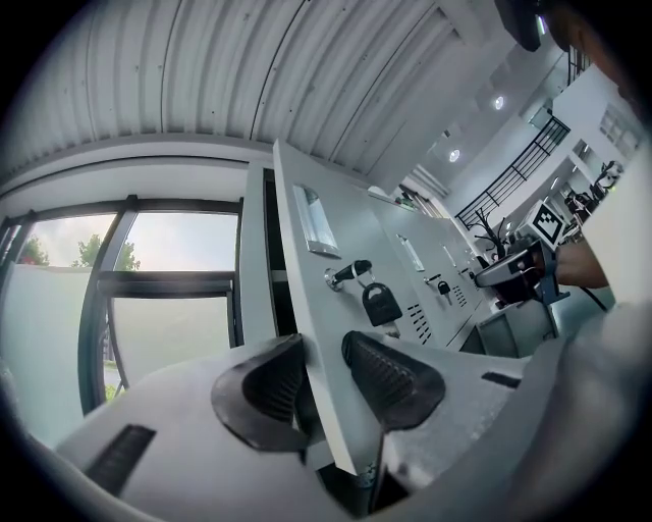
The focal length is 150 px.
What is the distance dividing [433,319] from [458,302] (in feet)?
0.591

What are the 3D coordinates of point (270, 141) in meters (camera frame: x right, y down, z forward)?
(-0.468, -0.973, 1.042)

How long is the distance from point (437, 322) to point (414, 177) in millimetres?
5618

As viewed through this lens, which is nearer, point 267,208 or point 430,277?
point 267,208

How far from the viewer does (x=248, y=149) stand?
880mm

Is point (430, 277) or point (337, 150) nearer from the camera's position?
point (430, 277)

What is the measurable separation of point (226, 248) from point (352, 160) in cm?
141.3

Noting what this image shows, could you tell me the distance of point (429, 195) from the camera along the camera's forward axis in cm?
497.7

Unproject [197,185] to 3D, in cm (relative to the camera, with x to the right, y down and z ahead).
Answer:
(-95.2, -54.4, 86.1)

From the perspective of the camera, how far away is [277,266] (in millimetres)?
175

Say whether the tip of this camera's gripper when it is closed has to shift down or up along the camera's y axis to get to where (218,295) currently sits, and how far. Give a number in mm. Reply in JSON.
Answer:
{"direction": "down", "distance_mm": 144}

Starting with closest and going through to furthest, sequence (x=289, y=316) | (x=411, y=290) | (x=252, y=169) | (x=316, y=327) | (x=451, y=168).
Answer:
1. (x=316, y=327)
2. (x=289, y=316)
3. (x=411, y=290)
4. (x=252, y=169)
5. (x=451, y=168)

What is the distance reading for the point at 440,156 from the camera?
151.64 inches

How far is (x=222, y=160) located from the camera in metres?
0.874

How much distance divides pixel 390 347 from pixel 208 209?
138.2 cm

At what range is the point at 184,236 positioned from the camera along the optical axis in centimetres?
81.9

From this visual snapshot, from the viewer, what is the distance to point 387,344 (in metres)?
0.080

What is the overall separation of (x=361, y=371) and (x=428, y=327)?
20.2cm

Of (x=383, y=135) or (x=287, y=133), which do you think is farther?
(x=383, y=135)

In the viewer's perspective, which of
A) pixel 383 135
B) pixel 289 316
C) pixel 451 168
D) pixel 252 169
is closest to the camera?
pixel 289 316

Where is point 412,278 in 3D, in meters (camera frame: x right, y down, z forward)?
(0.168, 0.039, 0.281)

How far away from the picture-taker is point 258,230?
0.188 m

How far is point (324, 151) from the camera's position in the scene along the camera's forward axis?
1.256 metres

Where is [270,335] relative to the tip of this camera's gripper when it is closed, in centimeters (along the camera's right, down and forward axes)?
(-6.2, 2.0, 2.3)

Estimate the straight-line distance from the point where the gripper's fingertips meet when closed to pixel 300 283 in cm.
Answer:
4.5

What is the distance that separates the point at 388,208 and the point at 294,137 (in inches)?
46.56

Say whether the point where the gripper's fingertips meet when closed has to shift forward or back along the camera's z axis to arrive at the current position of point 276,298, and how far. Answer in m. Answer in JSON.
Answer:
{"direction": "forward", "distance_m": 0.045}
